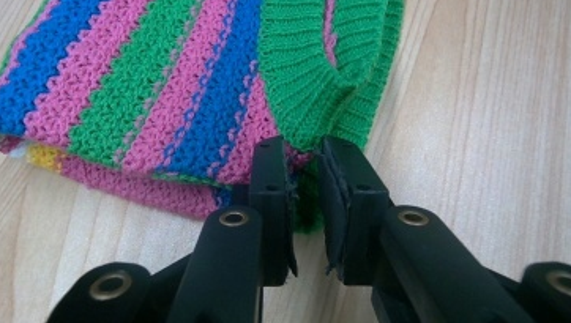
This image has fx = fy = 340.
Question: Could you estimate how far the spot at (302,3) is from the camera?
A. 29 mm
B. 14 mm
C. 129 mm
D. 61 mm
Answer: C. 129 mm

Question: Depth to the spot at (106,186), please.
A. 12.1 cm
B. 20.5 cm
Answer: A. 12.1 cm

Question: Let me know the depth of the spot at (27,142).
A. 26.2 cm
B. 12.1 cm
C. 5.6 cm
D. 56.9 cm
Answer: B. 12.1 cm

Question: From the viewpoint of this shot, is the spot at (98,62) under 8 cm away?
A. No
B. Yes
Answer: A. No

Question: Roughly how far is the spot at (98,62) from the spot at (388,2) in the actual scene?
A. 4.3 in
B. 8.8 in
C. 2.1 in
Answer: A. 4.3 in

